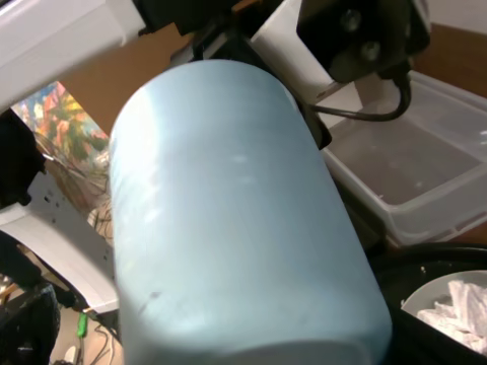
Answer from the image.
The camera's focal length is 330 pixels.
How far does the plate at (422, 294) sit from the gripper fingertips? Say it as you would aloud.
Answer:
Sixteen inches.
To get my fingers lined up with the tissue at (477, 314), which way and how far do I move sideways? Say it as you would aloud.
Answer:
Eleven inches to the right.
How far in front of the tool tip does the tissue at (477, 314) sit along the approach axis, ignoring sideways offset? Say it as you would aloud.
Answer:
Seven inches.
